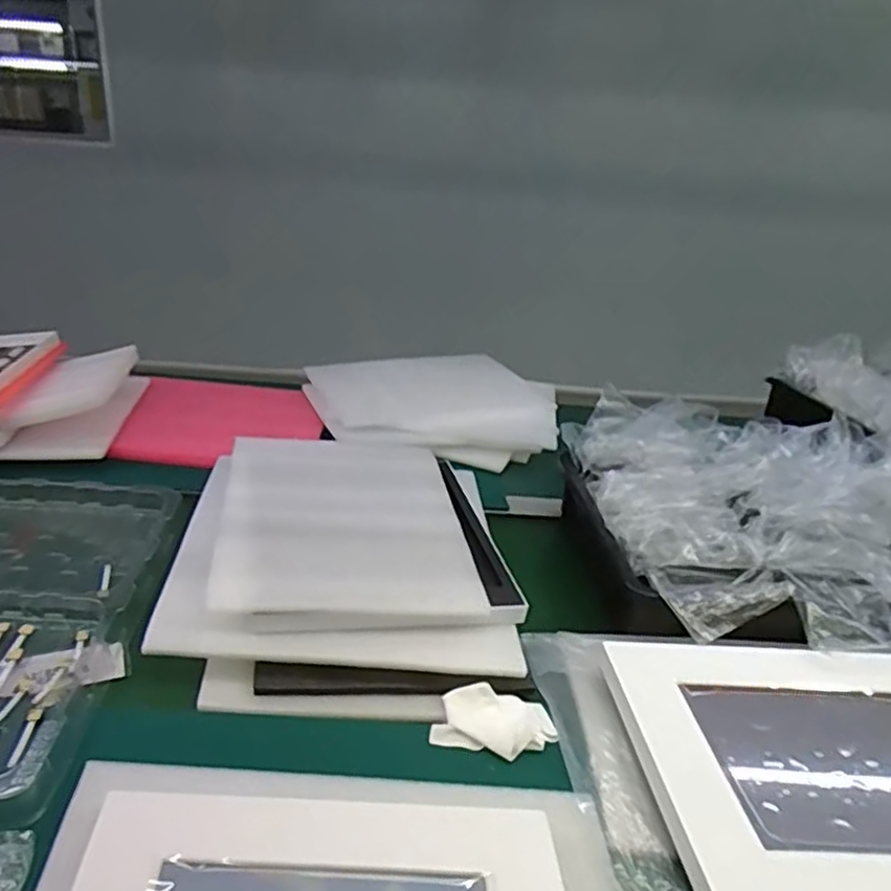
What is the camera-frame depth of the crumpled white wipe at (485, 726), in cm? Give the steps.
Edges: (444, 709), (557, 734)
Actual size across the view ~ 9.7 cm
Size in pixels = sqrt((557 - 444)**2 + (734 - 709)**2) = 116 px
Focal length ~ 690 px
Depth = focal length * actual size / size in pixels = 690 * 9.7 / 116 = 57.7 cm
